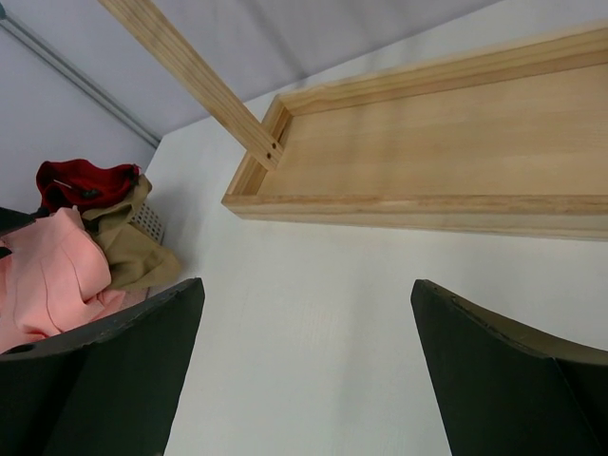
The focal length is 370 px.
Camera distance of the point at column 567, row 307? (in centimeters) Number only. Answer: 31.6
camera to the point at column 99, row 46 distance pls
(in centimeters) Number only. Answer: 78.3
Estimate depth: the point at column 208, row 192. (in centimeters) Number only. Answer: 72.7
